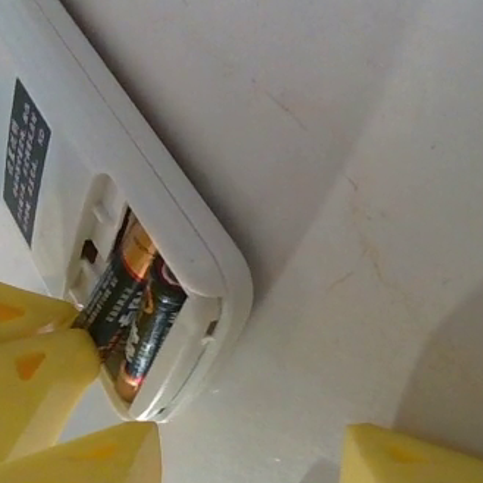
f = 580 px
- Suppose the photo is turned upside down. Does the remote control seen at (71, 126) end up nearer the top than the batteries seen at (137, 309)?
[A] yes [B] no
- B
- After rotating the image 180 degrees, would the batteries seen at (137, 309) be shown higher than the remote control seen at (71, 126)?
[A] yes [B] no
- A
